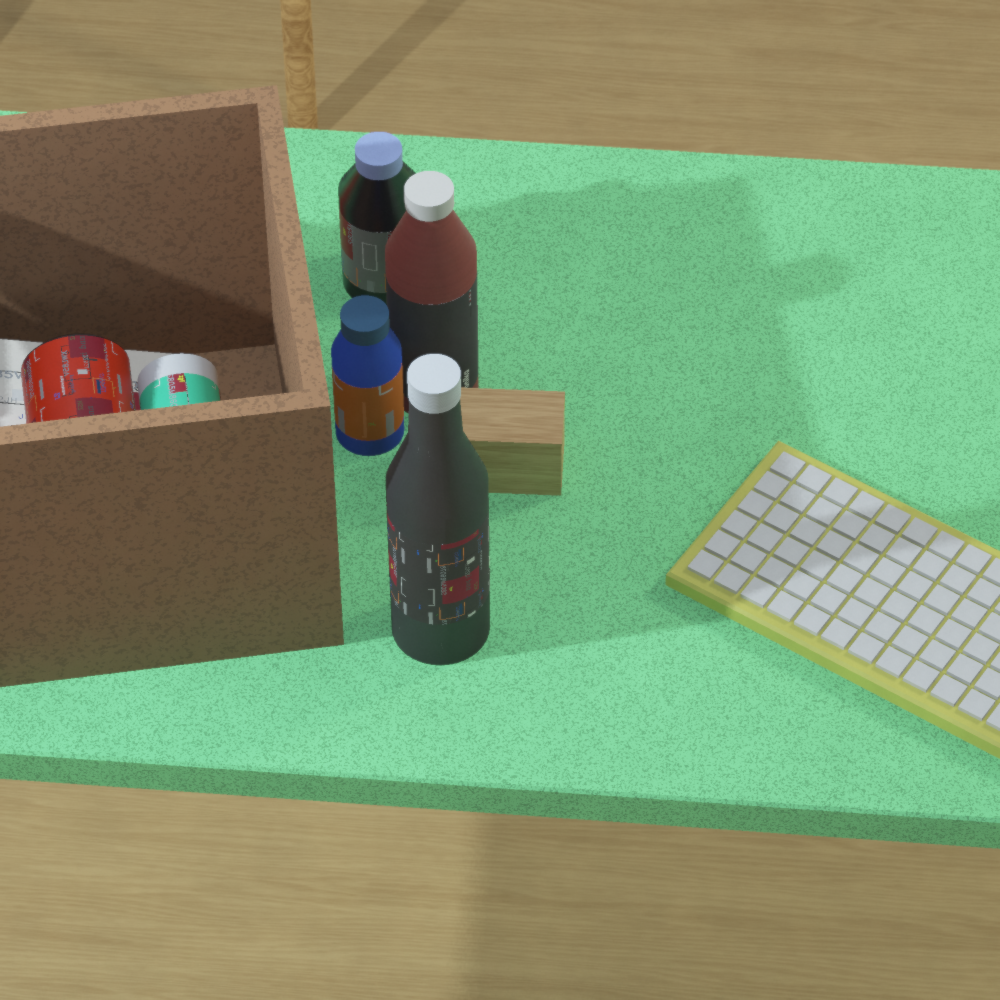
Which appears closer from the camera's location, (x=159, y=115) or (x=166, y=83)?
(x=159, y=115)

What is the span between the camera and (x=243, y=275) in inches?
100.42

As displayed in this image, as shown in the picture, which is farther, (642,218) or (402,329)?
(642,218)

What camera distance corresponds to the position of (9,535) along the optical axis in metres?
2.33

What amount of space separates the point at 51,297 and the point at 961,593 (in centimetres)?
59.6

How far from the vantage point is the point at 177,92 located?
153.28 inches

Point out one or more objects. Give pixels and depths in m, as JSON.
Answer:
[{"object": "block", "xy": [517, 437], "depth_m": 2.491}]

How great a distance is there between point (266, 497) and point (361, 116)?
157.9 cm

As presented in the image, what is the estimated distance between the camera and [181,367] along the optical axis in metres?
2.43

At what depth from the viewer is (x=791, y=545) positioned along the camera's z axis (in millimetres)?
2477

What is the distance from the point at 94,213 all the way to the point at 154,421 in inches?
10.08

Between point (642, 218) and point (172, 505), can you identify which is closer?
point (172, 505)

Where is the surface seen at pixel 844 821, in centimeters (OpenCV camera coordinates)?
(20.2, 18.9, 238.0)

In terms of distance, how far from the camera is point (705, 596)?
2.46 metres

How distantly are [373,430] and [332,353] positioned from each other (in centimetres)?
6.1

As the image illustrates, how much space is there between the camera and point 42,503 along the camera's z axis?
230.9 centimetres

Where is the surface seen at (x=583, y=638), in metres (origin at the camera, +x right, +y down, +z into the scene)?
(0.051, 0.084, 2.454)

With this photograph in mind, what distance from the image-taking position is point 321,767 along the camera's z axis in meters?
2.39
